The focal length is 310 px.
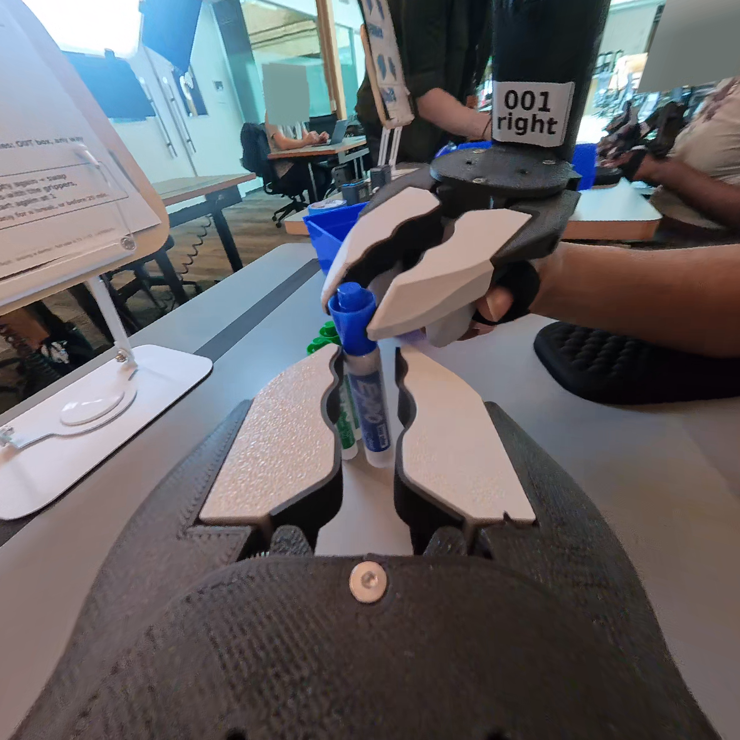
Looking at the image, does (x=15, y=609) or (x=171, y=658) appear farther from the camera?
(x=15, y=609)

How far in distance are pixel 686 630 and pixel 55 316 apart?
2.175 meters

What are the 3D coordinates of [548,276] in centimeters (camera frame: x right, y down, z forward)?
(12.3, -6.4, 21.3)

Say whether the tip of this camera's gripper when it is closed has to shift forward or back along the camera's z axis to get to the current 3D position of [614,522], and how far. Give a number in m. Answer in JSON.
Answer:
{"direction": "forward", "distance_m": 0.068}

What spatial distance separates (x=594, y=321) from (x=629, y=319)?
3.0cm

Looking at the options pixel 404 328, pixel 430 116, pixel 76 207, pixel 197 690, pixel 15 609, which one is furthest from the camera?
pixel 430 116

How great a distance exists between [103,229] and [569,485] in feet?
1.351

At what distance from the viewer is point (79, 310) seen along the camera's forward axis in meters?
2.407

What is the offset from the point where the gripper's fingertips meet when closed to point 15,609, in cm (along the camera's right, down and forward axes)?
(-23.9, 17.1, 6.5)

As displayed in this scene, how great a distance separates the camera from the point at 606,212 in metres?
0.557

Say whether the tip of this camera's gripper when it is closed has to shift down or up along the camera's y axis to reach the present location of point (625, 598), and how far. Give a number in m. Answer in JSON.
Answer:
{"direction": "down", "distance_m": 0.047}

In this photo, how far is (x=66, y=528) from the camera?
0.823 ft

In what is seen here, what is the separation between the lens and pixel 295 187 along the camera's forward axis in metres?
3.467

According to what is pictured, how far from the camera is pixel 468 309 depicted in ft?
0.512

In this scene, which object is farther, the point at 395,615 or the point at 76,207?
the point at 76,207

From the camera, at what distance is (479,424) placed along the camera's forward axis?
3.41 inches

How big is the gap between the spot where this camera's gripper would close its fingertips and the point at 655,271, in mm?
250

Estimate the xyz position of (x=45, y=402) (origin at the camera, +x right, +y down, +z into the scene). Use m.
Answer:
(-0.392, 0.040, 0.375)

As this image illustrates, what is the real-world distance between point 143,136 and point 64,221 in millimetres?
5345

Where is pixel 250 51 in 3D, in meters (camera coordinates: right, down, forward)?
(-1.850, -4.939, 4.814)

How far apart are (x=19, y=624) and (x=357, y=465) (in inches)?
9.59

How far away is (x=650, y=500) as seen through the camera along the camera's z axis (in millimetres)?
221

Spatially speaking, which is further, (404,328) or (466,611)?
(404,328)

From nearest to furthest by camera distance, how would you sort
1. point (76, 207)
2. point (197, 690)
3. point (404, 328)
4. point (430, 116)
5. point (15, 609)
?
point (197, 690) → point (404, 328) → point (15, 609) → point (76, 207) → point (430, 116)

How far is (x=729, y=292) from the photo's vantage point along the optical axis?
0.245m

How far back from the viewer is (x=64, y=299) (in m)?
2.606

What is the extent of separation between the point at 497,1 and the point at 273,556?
0.217 meters
